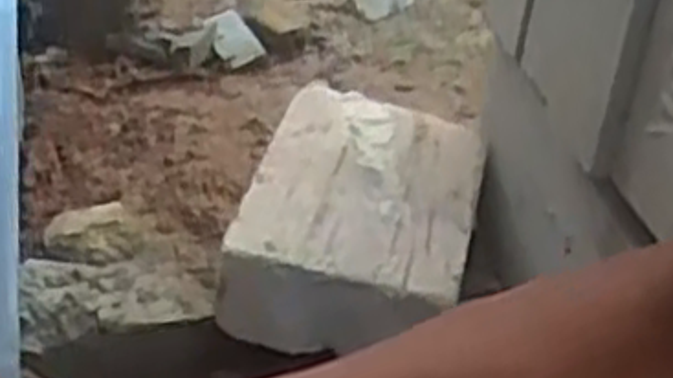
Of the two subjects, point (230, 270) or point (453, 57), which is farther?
point (453, 57)

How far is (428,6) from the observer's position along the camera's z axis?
2063 millimetres

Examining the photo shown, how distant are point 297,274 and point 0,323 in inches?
14.92

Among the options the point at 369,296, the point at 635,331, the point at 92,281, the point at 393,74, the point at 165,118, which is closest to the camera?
the point at 635,331

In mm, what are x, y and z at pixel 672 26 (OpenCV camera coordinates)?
(231, -112, 844)

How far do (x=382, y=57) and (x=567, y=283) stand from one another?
56.32 inches

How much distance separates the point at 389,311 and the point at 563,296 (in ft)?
1.756

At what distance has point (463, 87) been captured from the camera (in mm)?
1864

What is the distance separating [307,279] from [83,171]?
20.62 inches

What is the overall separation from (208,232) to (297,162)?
28.7cm

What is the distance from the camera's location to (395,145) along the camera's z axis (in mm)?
1181

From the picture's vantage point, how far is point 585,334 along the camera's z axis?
461 millimetres

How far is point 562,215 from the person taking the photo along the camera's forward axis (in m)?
1.040

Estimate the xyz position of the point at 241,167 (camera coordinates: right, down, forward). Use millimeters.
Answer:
(-118, -26, 1517)

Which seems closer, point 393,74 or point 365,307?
point 365,307

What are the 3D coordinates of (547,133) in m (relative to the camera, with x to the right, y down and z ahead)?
(0.181, -0.048, 1.052)

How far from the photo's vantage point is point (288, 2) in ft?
6.693

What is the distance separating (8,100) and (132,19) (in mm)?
1187

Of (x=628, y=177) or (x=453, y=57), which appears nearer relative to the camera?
(x=628, y=177)

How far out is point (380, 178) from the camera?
1.139 meters

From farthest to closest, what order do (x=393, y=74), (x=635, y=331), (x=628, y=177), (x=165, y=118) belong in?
1. (x=393, y=74)
2. (x=165, y=118)
3. (x=628, y=177)
4. (x=635, y=331)

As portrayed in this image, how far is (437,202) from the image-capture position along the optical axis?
1.130 metres

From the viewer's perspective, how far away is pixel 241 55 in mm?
1802
